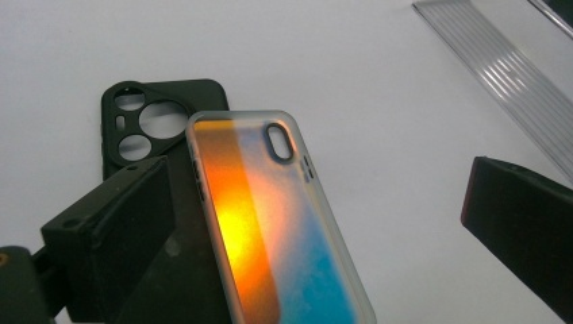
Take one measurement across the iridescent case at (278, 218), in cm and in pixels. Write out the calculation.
Actual size: about 7.4 cm
Edges: (210, 237), (327, 206)
Size in pixels = sqrt((327 - 210)^2 + (237 - 206)^2) = 121 px
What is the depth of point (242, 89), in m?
0.222
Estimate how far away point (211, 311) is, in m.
0.141
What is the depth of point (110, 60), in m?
0.208
